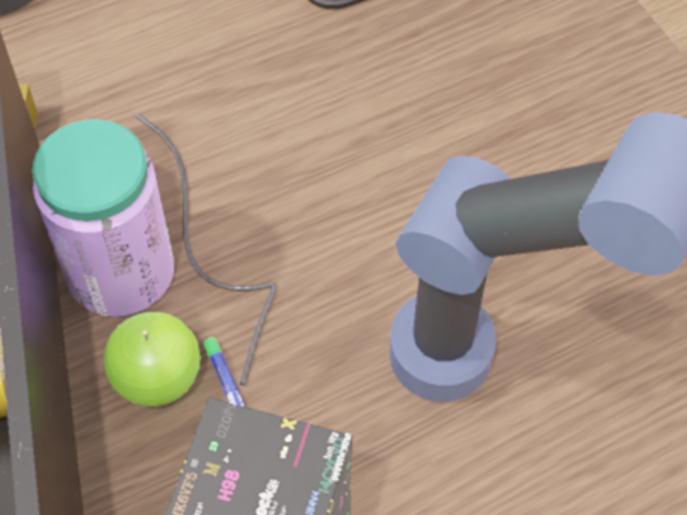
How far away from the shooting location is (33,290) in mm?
786

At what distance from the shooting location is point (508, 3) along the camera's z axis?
3.442 ft

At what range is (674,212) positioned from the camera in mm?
591

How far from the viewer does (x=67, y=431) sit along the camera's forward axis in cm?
82.5

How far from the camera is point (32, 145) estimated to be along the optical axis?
0.911 m

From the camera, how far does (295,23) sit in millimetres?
1037

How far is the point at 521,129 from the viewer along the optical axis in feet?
3.237

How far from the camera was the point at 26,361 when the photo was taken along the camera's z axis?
706mm
